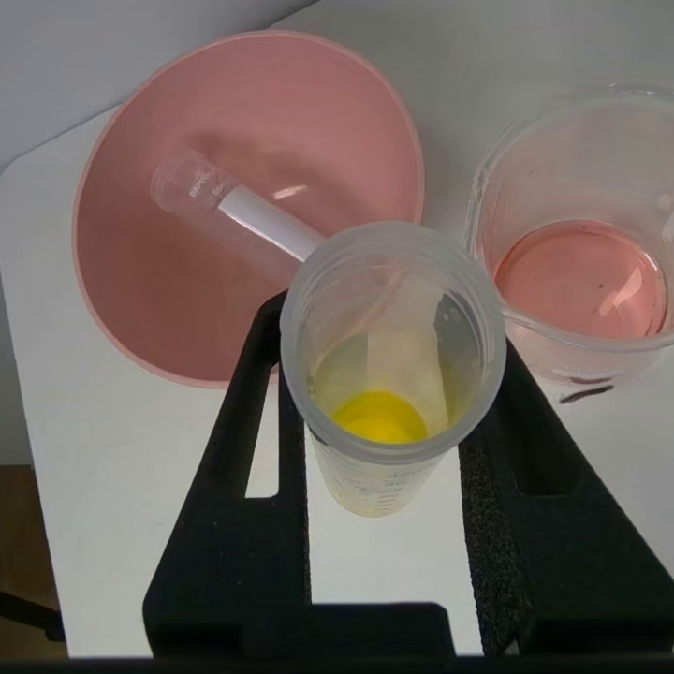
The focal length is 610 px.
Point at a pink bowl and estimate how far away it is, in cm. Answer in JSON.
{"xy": [274, 101], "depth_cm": 28.1}
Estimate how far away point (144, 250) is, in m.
0.286
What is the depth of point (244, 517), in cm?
7.6
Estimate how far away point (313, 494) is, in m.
0.287
